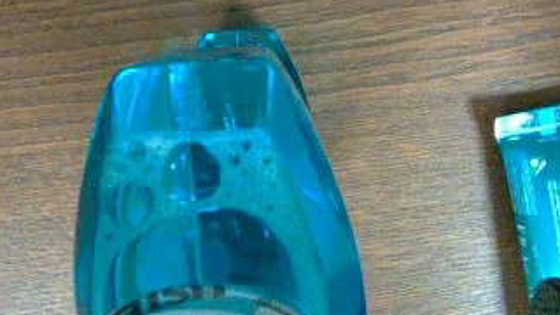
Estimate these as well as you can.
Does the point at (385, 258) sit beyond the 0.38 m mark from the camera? no
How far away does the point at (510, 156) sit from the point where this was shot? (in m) approx. 0.196 m
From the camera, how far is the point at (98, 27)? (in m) approx. 0.192 m
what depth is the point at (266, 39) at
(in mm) approx. 186 mm
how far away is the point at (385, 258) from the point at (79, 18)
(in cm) approx. 13.9 cm
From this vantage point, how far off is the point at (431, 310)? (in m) approx. 0.220 m
